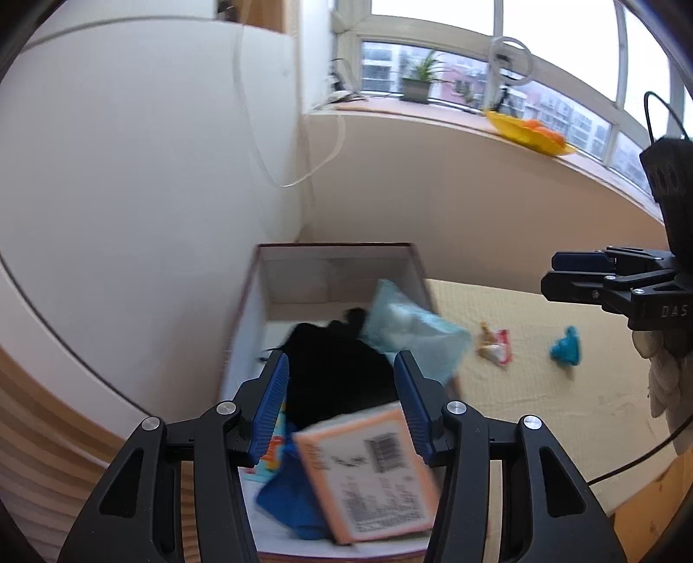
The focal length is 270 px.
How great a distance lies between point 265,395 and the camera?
8.0 cm

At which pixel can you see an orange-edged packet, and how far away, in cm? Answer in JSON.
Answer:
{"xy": [371, 471], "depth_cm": 14.5}

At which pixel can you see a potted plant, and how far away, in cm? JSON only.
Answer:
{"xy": [418, 82], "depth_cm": 86.2}

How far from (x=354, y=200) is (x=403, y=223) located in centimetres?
14.0

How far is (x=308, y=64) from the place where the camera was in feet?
1.521

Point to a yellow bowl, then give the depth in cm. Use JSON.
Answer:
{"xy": [527, 134], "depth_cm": 44.9}

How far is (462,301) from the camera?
1.240 ft

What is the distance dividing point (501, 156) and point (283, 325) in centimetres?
59.6

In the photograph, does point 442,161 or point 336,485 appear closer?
point 336,485

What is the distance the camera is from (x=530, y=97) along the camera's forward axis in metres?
0.802

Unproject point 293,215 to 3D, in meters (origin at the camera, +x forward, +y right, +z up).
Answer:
(0.612, -0.113, 0.173)

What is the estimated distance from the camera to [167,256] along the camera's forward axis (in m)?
0.235

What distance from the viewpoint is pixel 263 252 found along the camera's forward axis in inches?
11.44

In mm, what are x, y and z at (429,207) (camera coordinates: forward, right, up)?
(623, 221, 203)

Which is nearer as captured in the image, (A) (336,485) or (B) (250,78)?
(A) (336,485)

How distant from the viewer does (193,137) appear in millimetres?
228

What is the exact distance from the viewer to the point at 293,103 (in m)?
0.470

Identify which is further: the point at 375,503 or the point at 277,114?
the point at 277,114

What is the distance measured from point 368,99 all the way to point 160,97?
2.995ft

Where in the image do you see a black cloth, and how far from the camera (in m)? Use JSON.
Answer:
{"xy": [338, 372], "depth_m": 0.249}

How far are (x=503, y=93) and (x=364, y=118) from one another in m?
0.895

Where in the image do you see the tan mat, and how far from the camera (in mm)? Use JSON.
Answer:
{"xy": [542, 389], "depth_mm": 266}

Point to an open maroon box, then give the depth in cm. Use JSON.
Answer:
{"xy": [333, 248], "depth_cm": 29.1}
